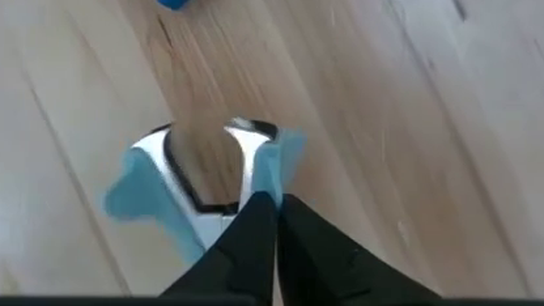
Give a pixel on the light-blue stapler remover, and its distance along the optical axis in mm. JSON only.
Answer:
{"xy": [158, 200], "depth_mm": 140}

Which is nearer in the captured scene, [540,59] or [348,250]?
[348,250]

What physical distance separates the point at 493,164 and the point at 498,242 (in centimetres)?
2.4

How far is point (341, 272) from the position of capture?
6.6 centimetres

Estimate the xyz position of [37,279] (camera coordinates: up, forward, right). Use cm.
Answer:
(-4.8, 15.5, -8.9)

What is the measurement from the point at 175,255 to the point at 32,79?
0.08m

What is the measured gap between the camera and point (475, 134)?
130mm

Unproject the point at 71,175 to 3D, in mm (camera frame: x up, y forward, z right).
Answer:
(-8, 148, -73)

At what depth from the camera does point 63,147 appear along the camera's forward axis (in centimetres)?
14.7

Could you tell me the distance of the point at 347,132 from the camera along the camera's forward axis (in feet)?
0.44

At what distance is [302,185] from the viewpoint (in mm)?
138

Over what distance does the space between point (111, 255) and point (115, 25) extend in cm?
8.2

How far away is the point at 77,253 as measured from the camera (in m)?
0.15

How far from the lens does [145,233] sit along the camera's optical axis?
14.7 cm

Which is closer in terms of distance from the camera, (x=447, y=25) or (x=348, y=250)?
(x=348, y=250)

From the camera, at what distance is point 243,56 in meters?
0.14

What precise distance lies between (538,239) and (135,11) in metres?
0.14
